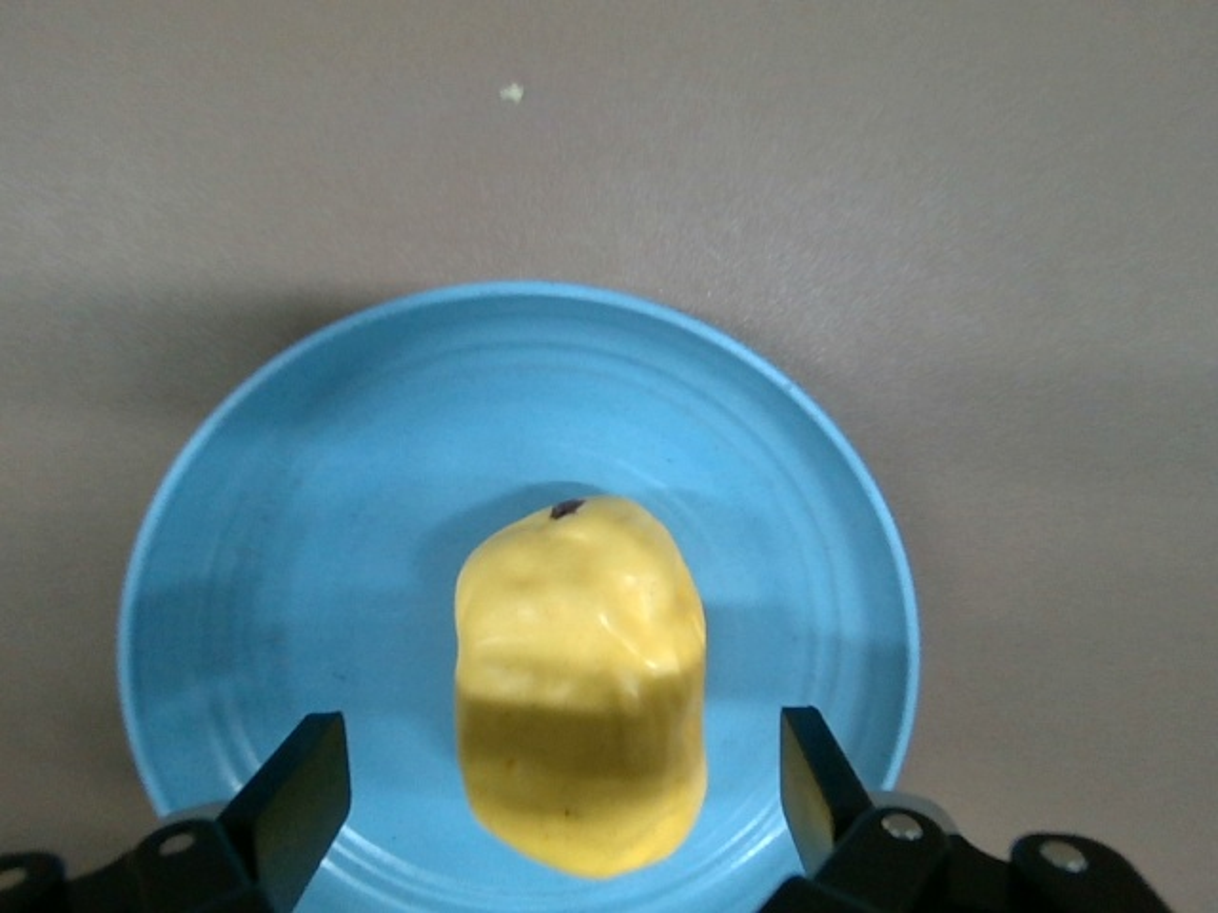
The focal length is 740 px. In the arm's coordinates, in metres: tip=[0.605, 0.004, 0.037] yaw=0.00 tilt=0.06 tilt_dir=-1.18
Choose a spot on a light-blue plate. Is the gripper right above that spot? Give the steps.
Light-blue plate: at (311, 531)
Going straight down, the gripper lands at: (564, 727)
Gap right in the picture: about -0.064 m
Gap up in the picture: about 0.038 m
Picture right, in the arm's axes = (cos(yaw), sin(yaw)) = (cos(0.00), sin(0.00)) = (1.000, 0.000)
Picture up, in the arm's axes = (-sin(yaw), cos(yaw)) = (0.000, 1.000)
Move = gap right * picture right + gap up * picture up = -0.064 * (1.000, 0.000) + 0.038 * (0.000, 1.000) = (-0.064, 0.038) m
Target = tip + move = (0.605, 0.004) + (-0.064, 0.038) = (0.541, 0.042) m
Length of the move = sqrt((-0.064)^2 + 0.038^2) = 0.074 m
Lined up (within 0.02 m)? 0.074 >= 0.02, so no
